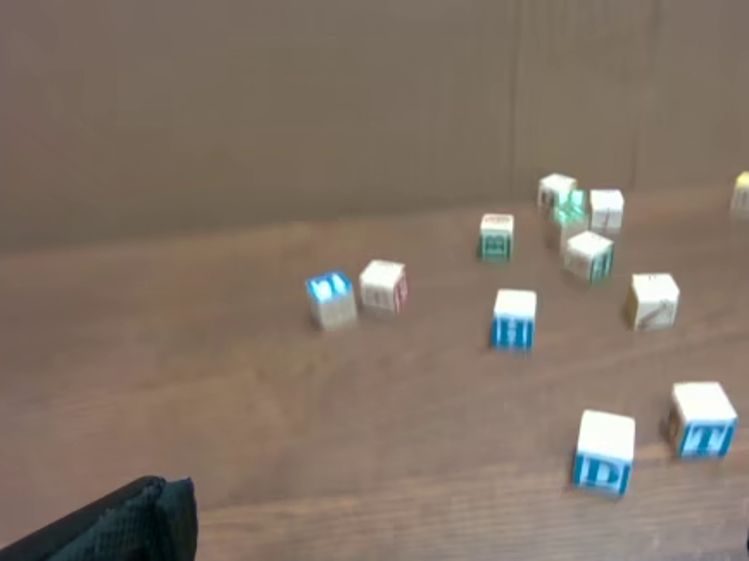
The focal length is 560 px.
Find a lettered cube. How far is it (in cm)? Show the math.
Pixel: (608, 430)
Endpoints: (599, 491), (611, 414)
Size in the image = √((611 - 599)² + (491 - 414)²) = 78 px
Physical size ≈ 4.3 cm
Depth = focal length × physical size / size in the image = 560 × 4.3 / 78 = 30.9 cm
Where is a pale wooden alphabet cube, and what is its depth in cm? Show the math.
Pixel: (385, 273)
Endpoints: (383, 261), (383, 311)
Size in the image = 311 - 261 = 50 px
Physical size ≈ 4.3 cm
Depth = focal length × physical size / size in the image = 560 × 4.3 / 50 = 48.2 cm
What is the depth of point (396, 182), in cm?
62.5
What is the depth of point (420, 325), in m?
0.45
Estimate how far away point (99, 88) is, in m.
0.54
